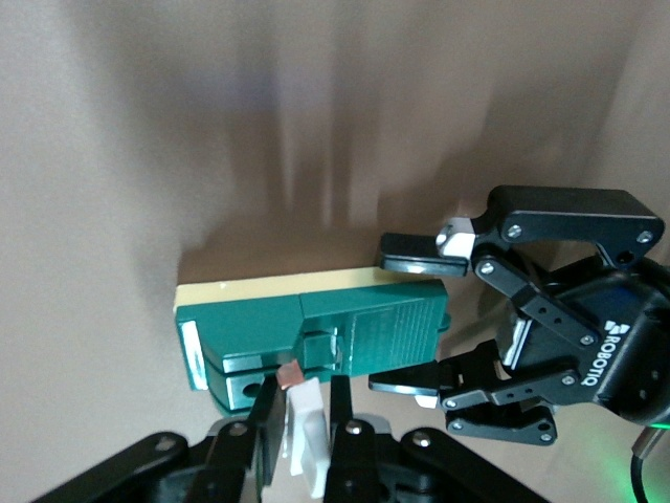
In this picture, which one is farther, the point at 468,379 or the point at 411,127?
the point at 468,379

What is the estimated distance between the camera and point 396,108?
16.2 cm

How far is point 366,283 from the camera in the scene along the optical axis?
0.623ft

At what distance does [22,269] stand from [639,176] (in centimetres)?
29.3

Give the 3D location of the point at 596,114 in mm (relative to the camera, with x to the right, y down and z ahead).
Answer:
(119, -64, 185)

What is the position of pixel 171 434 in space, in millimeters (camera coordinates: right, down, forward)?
(-47, 51, 114)

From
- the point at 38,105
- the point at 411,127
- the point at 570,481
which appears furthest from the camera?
the point at 570,481

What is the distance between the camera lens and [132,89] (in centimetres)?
13.8

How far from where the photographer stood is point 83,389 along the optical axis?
20.1 centimetres

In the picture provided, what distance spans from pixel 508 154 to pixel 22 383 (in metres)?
0.252

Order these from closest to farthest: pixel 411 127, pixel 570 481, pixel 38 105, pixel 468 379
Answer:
pixel 38 105, pixel 411 127, pixel 468 379, pixel 570 481

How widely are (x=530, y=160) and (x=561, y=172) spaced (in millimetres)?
21

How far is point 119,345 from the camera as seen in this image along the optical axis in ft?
0.629

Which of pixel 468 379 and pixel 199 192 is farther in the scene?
pixel 468 379

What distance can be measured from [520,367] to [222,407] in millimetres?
140

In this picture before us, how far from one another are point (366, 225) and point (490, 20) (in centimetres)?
9.5

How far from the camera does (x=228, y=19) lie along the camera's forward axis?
13.4 centimetres

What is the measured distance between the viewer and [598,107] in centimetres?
18.3

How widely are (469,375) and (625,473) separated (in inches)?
13.56

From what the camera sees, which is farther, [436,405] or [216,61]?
[436,405]

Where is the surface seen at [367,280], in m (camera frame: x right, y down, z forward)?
(0.014, 0.013, 0.191)

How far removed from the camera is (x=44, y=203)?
0.496ft

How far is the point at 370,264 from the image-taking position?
0.200 metres
